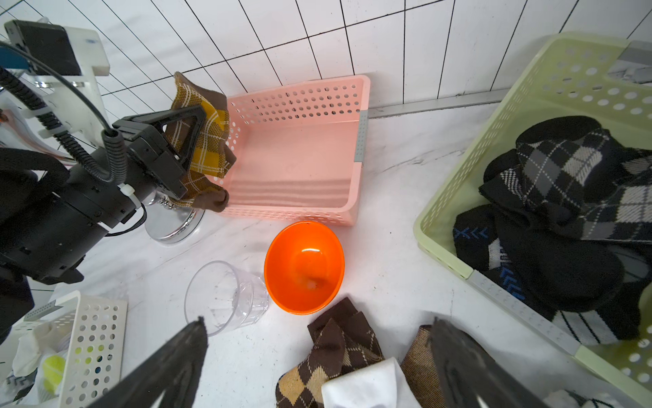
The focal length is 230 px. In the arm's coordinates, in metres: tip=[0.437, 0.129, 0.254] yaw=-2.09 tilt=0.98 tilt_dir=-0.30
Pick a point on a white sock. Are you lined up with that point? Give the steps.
White sock: at (367, 388)
Going straight down, the gripper lands at: (371, 333)
Error right in the image ≈ -0.006 m
Error up in the image ≈ -0.047 m
Image right, in the arm's axes = (cos(yaw), sin(yaw)) = (cos(-2.09), sin(-2.09)) = (-0.496, -0.868)
Image up, in the arm's axes = (-sin(yaw), cos(yaw)) = (0.868, -0.496)
Move = error right × image right + error up × image up = -0.006 × (-0.496, -0.868) + (-0.047) × (0.868, -0.496) = (-0.038, 0.029) m
Target = tip + move = (0.437, 0.129) + (-0.038, 0.029) = (0.399, 0.158) m
Distance to move = √((-0.038)² + 0.029²) = 0.048 m
Lined up (within 0.02 m)? 0.048 ≥ 0.02, so no
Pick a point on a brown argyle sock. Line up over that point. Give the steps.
Brown argyle sock: at (339, 353)
Going straight down, the gripper lands at: (371, 333)
Error right in the image ≈ -0.034 m
Error up in the image ≈ -0.018 m
Image right, in the arm's axes = (cos(yaw), sin(yaw)) = (cos(-2.09), sin(-2.09)) = (-0.496, -0.868)
Image up, in the arm's axes = (-sin(yaw), cos(yaw)) = (0.868, -0.496)
Move = error right × image right + error up × image up = -0.034 × (-0.496, -0.868) + (-0.018) × (0.868, -0.496) = (0.001, 0.038) m
Target = tip + move = (0.437, 0.129) + (0.001, 0.038) = (0.438, 0.167) m
Distance to move = √(0.001² + 0.038²) = 0.038 m
Lined up already (within 0.02 m)? 0.038 ≥ 0.02, so no
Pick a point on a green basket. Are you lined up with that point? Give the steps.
Green basket: at (458, 177)
Going straight down, the gripper lands at: (371, 333)
Error right in the image ≈ 0.123 m
Error up in the image ≈ 0.153 m
Image right, in the arm's axes = (cos(yaw), sin(yaw)) = (cos(-2.09), sin(-2.09)) = (-0.496, -0.868)
Image up, in the arm's axes = (-sin(yaw), cos(yaw)) = (0.868, -0.496)
Move = error right × image right + error up × image up = 0.123 × (-0.496, -0.868) + 0.153 × (0.868, -0.496) = (0.072, -0.183) m
Target = tip + move = (0.437, 0.129) + (0.072, -0.183) = (0.509, -0.054) m
Distance to move = √(0.072² + (-0.183)²) = 0.197 m
Lined up (within 0.02 m)? 0.197 ≥ 0.02, so no
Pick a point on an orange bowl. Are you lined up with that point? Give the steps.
Orange bowl: at (303, 269)
Going straight down, the gripper lands at: (371, 333)
Error right in the image ≈ -0.091 m
Error up in the image ≈ 0.077 m
Image right, in the arm's axes = (cos(yaw), sin(yaw)) = (cos(-2.09), sin(-2.09)) = (-0.496, -0.868)
Image up, in the arm's axes = (-sin(yaw), cos(yaw)) = (0.868, -0.496)
Move = error right × image right + error up × image up = -0.091 × (-0.496, -0.868) + 0.077 × (0.868, -0.496) = (0.112, 0.041) m
Target = tip + move = (0.437, 0.129) + (0.112, 0.041) = (0.549, 0.170) m
Distance to move = √(0.112² + 0.041²) = 0.119 m
Lined up (within 0.02 m)? 0.119 ≥ 0.02, so no
